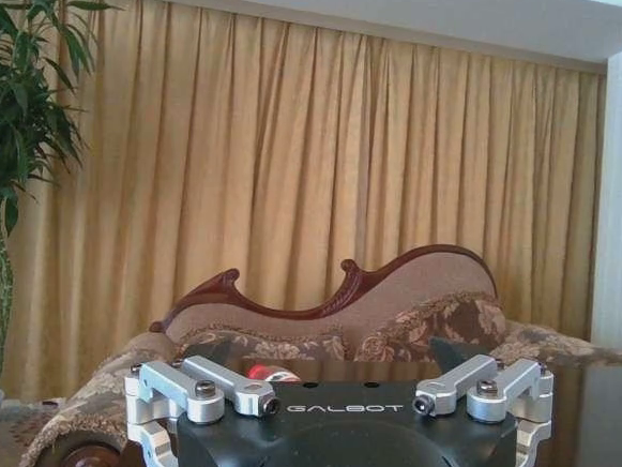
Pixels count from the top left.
Need to know the nearer one: the spot at <60, 191> or the spot at <547, 69>. Going with the spot at <60, 191>.
I want to know how far the spot at <382, 251> is from the camera. Report lengths in metres. I'd estimate 2.66 metres.
How much distance lies between the spot at <382, 251> and the spot at <308, 329>, point to point (metres)? I get 0.95 metres.
As seen in the photo, which lies farther from the camera: the spot at <429, 277> or the spot at <611, 71>? Probably the spot at <611, 71>.
Which one is more distant from the lens: the spot at <308, 329> or the spot at <355, 43>? That's the spot at <355, 43>.
Please compute the straight-line distance between the spot at <547, 69> and the spot at <611, 71>. Report lengths in metres. The distance is about 0.49 metres.
